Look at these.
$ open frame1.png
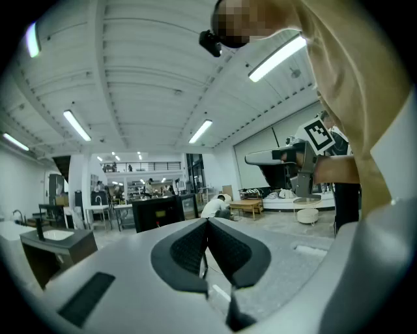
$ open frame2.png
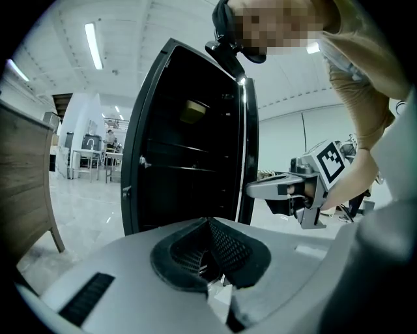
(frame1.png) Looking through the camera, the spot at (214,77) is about 1.45 m away.
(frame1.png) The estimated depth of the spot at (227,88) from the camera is 1.76 m.
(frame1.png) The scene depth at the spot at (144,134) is 2.80 m.
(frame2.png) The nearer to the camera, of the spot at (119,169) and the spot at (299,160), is the spot at (299,160).
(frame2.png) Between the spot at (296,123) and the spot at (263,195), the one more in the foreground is the spot at (263,195).
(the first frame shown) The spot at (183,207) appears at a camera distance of 0.83 m.
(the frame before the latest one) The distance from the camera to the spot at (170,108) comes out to 2.05 m.
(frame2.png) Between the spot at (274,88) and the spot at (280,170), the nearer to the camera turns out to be the spot at (274,88).
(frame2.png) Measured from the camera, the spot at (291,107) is 2.23 m away.
